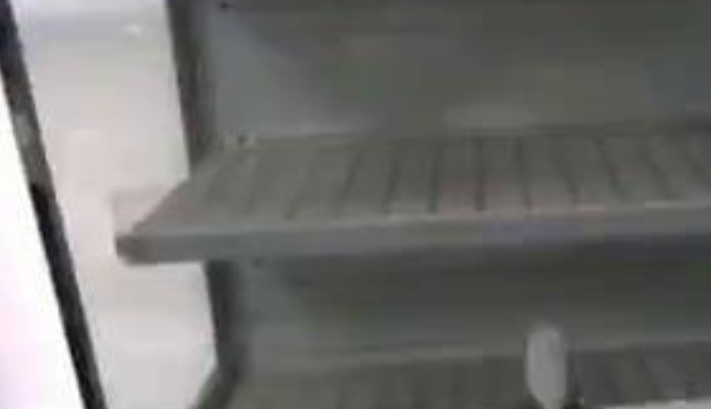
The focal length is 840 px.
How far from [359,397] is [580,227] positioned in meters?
0.533

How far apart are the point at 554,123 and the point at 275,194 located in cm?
46.4

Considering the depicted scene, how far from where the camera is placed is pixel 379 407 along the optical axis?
130.0 cm

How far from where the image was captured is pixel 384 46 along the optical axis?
131.4 cm

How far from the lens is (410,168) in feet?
3.866

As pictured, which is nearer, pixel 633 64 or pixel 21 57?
pixel 21 57

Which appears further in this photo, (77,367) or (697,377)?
(697,377)

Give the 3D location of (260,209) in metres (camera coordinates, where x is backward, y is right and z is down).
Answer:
(-1.080, -0.110, 0.008)

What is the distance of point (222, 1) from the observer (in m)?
1.332

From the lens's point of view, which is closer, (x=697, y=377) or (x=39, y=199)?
(x=39, y=199)

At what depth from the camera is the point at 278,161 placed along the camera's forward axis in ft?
4.237

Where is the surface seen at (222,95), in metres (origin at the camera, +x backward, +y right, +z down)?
(-1.376, -0.195, -0.166)

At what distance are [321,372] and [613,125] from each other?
622 mm

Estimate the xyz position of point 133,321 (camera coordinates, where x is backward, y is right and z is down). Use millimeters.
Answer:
(-1647, -394, 217)

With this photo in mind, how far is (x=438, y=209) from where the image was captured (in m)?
1.008

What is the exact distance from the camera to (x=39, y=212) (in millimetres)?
927

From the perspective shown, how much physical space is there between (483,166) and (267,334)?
19.90 inches

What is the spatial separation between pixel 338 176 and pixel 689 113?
56.1 cm

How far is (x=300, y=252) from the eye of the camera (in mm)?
1013

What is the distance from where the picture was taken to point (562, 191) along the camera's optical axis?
101.9 cm

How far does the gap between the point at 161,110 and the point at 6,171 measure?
333mm
